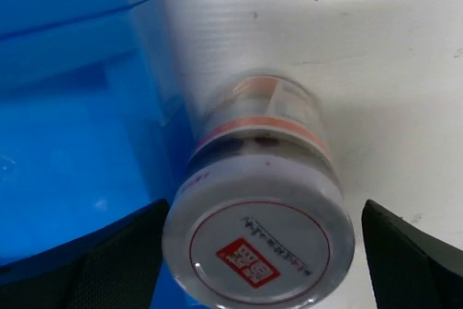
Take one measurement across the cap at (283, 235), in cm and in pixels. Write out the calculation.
Physical size ~ 5.9 cm
Opposite edges: (163, 235), (353, 235)
Size in pixels = 353 - 163 = 190 px
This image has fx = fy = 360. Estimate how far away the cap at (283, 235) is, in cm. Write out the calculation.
Distance = focal length * physical size / size in pixels = 360 * 5.9 / 190 = 11.2 cm
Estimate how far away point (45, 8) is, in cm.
9.5
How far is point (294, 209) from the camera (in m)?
0.105
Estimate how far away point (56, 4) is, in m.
0.096
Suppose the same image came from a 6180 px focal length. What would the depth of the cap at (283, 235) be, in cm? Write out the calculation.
Distance = focal length * physical size / size in pixels = 6180 * 5.9 / 190 = 191.9 cm
